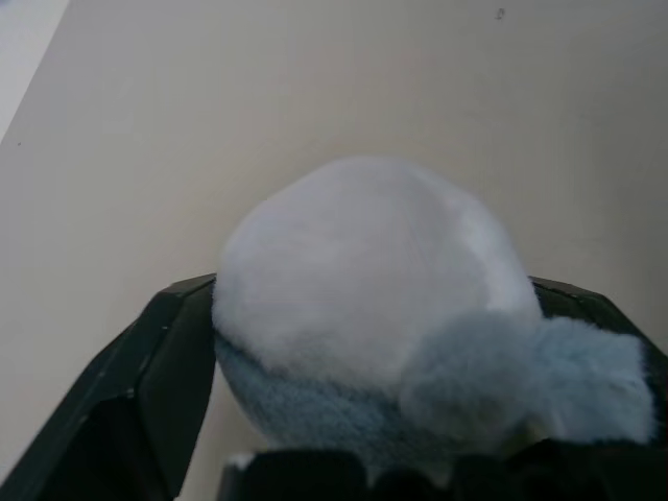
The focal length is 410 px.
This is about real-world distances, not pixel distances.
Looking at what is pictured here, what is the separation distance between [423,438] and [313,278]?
0.03 m

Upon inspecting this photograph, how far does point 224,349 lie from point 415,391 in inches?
1.47

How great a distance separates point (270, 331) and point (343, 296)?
0.046 ft

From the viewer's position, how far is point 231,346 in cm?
7.8

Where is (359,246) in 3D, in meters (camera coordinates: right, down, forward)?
(0.005, -0.001, 0.074)

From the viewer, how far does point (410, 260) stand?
7.1cm

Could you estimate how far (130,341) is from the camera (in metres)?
0.07

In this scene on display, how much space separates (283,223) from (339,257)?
0.55 inches

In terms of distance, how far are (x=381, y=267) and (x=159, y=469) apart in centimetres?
4.8

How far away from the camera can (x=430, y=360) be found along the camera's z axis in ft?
0.21

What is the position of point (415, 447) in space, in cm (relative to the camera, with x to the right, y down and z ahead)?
(1.2, 2.9, 6.2)

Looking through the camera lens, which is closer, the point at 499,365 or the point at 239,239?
the point at 499,365

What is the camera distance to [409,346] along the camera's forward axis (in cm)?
6.7

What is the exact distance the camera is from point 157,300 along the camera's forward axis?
0.07 meters

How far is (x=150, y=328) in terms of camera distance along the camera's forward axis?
0.220 ft

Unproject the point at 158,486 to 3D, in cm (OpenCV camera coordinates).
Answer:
(-2.8, 3.8, 6.5)

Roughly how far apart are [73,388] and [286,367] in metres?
0.03

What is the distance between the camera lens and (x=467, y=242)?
0.08 metres

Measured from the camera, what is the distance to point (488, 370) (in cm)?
6.2
